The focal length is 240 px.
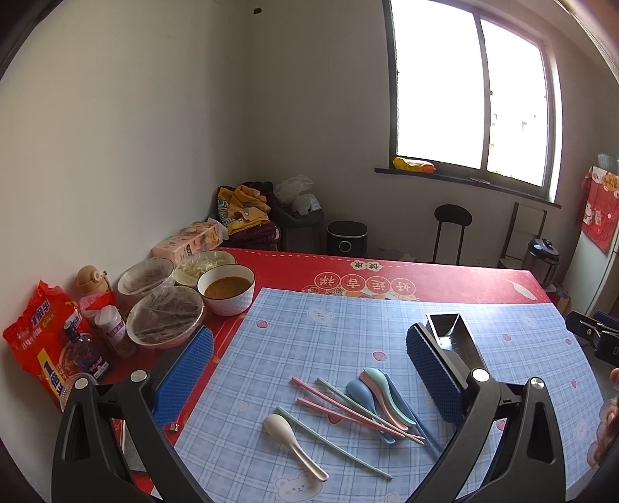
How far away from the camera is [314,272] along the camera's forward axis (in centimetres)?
70.9

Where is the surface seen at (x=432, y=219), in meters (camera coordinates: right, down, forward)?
(0.770, -0.230, 1.319)

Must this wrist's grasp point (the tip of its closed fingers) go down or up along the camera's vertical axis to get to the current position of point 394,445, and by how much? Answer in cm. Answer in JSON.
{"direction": "down", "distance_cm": 25.9}

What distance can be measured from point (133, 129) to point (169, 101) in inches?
8.43

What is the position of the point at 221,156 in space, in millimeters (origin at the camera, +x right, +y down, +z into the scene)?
(-435, -505, 1070)

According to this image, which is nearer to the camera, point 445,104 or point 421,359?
point 421,359

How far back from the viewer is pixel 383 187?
51.46 inches

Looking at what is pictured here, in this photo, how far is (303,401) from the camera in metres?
0.351

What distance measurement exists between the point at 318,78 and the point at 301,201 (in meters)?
0.748

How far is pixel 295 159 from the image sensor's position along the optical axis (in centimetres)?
133.5

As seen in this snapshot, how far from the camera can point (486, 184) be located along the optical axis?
112.1 cm

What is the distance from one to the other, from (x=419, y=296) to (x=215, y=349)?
526 millimetres

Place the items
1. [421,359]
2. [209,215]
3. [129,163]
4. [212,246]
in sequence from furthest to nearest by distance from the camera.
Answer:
[209,215], [212,246], [129,163], [421,359]

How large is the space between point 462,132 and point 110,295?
6.120 ft

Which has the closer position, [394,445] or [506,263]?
[394,445]

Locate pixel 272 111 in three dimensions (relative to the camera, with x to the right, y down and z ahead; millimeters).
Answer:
(-207, -866, 1218)

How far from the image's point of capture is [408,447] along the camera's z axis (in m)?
0.258

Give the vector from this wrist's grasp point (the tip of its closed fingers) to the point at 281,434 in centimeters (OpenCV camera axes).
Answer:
(-4.0, 23.6, 15.7)

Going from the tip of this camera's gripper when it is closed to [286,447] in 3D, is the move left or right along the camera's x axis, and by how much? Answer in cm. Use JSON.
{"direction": "left", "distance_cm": 3.3}

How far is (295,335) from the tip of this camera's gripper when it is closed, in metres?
0.389

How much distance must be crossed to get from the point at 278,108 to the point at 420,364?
4.822 feet

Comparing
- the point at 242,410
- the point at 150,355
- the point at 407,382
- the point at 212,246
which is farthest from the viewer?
the point at 212,246

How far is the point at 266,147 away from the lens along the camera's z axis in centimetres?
132.8

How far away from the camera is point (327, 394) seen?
1.203 feet

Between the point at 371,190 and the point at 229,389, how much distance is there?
1.263 metres

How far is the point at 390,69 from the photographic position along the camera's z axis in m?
0.992

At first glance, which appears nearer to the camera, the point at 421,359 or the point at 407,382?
the point at 421,359
